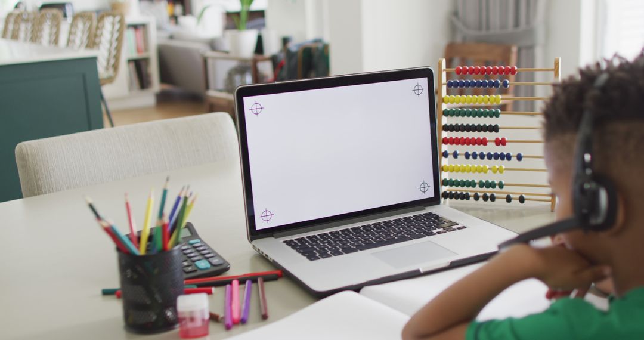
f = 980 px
2.1 m — is the black headset closer than that to the camera?
Answer: Yep
Taking depth into account, what's the distance between the laptop keyboard @ <371, 235> and the laptop @ <350, 181>? No need to be exact.
Answer: 0.1 m
What distance is the abacus metal rod @ <517, 70> from the camera at? No need to be exact.
Answer: 1.7 m
From the camera's point of view, is the laptop or the black mesh pencil holder farther away?
Answer: The laptop
